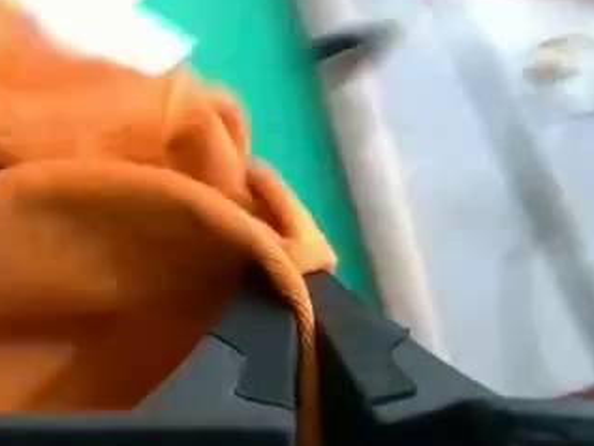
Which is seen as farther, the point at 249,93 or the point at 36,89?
the point at 249,93

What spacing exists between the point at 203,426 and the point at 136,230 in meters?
0.07

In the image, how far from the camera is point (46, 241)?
10.3 cm

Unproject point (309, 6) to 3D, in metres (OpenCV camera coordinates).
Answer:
(0.012, -0.222, 0.621)

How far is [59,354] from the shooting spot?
0.368ft

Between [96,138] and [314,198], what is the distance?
0.38 meters

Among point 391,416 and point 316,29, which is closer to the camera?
point 391,416

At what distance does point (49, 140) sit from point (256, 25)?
0.49 meters

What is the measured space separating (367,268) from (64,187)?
1.309 ft

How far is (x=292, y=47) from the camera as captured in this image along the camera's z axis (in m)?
0.58

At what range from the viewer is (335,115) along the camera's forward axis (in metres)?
0.55

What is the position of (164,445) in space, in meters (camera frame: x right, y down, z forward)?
(-0.008, 0.013, 0.036)

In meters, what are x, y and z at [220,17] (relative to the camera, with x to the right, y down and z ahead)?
(-0.071, -0.191, 0.559)

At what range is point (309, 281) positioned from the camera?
3.78 inches

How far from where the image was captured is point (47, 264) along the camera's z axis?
105 millimetres

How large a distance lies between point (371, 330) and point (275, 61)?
509 millimetres

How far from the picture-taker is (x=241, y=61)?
542 millimetres

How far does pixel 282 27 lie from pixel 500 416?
58.6cm

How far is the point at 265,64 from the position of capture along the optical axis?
55.3 centimetres

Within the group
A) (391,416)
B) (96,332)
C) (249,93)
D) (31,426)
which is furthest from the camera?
(249,93)

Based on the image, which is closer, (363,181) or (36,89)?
(36,89)

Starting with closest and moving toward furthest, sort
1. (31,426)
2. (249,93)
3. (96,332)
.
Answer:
(31,426) < (96,332) < (249,93)

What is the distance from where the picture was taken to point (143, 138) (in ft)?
0.38
